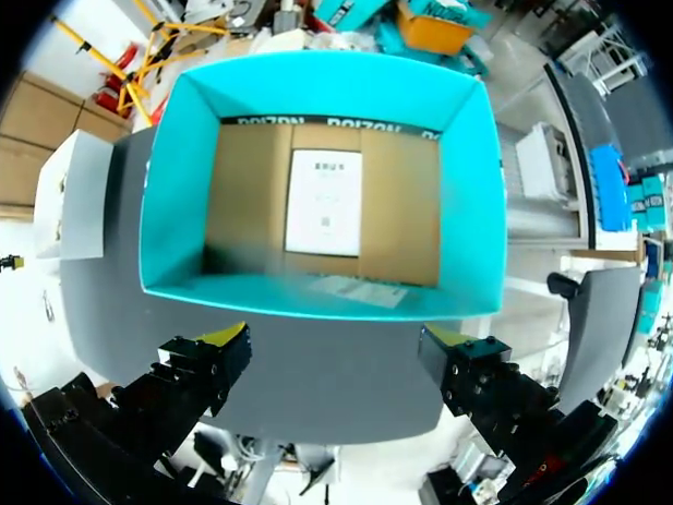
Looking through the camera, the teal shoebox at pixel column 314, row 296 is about 24.4 cm away.
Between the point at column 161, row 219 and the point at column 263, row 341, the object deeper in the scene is the point at column 263, row 341.
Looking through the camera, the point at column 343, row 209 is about 34.4 cm away.
